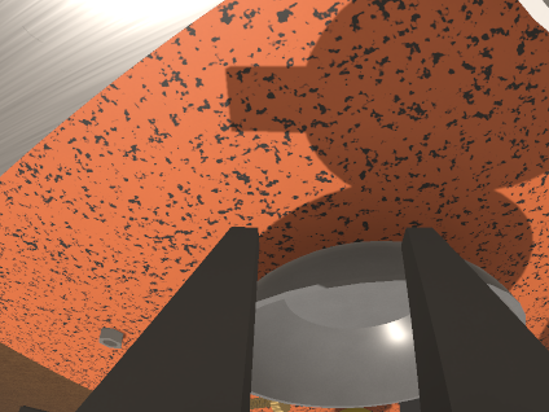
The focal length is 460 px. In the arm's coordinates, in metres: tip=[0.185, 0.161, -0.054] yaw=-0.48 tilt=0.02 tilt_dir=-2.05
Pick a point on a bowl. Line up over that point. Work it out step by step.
Bowl: pixel (341, 328)
Where the gripper would land: (324, 134)
Offset right in the image ≈ 0.015 m
Offset up in the image ≈ -0.117 m
Image right, in the arm's axes = (cos(yaw), sin(yaw)) = (cos(-0.48), sin(-0.48)) = (0.887, -0.462)
Image up, in the arm's axes = (-sin(yaw), cos(yaw)) = (0.462, 0.887)
Move = offset right × image right + offset up × image up = 0.015 × (0.887, -0.462) + (-0.117) × (0.462, 0.887) = (-0.041, -0.111) m
Target = tip + move = (0.185, 0.161) + (-0.041, -0.111) = (0.144, 0.050) m
Length of the move = √((-0.041)² + (-0.111)²) = 0.118 m
Lined up to begin with (within 0.02 m)? 0.118 ≥ 0.02, so no
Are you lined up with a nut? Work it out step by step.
Nut: pixel (110, 337)
Where the gripper would land: (324, 134)
Offset right in the image ≈ -0.108 m
Offset up in the image ≈ -0.140 m
Image right, in the arm's axes = (cos(yaw), sin(yaw)) = (cos(-0.48), sin(-0.48)) = (0.887, -0.462)
Image up, in the arm's axes = (-sin(yaw), cos(yaw)) = (0.462, 0.887)
Move = offset right × image right + offset up × image up = -0.108 × (0.887, -0.462) + (-0.140) × (0.462, 0.887) = (-0.160, -0.074) m
Target = tip + move = (0.185, 0.161) + (-0.160, -0.074) = (0.025, 0.087) m
Length of the move = √((-0.160)² + (-0.074)²) = 0.176 m
Lined up (within 0.02 m)? 0.176 ≥ 0.02, so no
